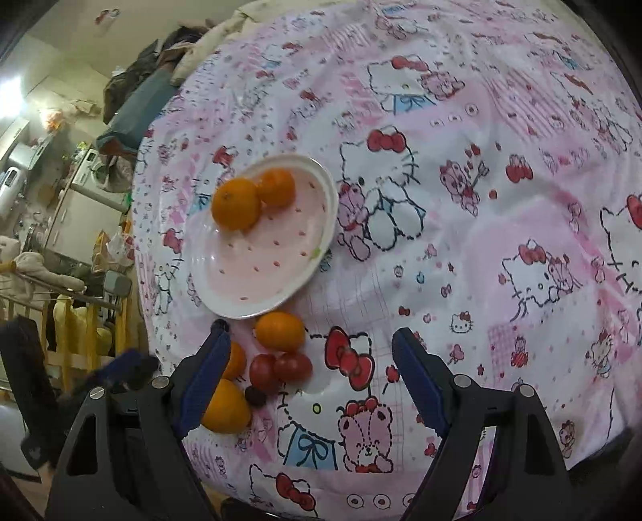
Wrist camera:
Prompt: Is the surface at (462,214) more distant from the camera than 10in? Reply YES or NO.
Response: NO.

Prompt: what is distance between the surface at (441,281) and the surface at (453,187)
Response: Roughly 3.4in.

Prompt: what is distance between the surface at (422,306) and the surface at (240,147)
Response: Roughly 13.0in.

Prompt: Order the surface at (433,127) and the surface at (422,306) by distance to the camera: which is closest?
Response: The surface at (422,306).

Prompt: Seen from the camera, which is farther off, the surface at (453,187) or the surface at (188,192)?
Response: The surface at (188,192).

